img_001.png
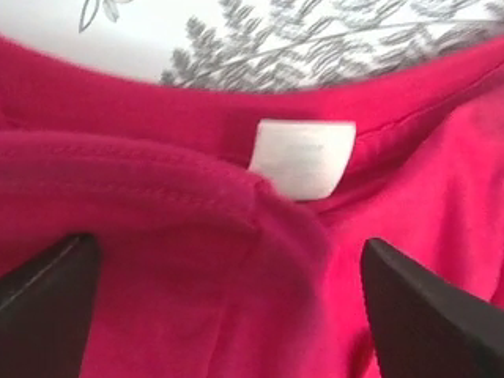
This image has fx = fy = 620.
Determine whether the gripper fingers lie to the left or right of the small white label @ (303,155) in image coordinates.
left
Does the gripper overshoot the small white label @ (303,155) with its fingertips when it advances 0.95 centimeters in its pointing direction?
No.
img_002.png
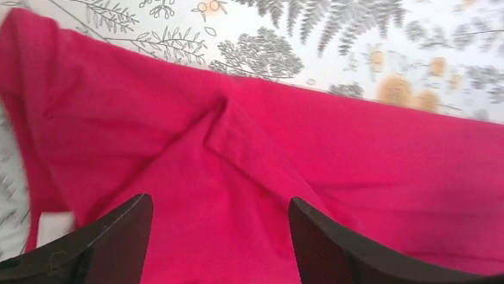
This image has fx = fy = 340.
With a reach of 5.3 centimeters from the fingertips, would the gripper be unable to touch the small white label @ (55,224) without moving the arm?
Yes.
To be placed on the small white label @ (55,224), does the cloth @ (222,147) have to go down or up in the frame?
down
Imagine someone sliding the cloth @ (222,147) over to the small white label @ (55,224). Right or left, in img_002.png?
left
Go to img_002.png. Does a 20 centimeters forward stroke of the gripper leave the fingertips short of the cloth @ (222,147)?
No.
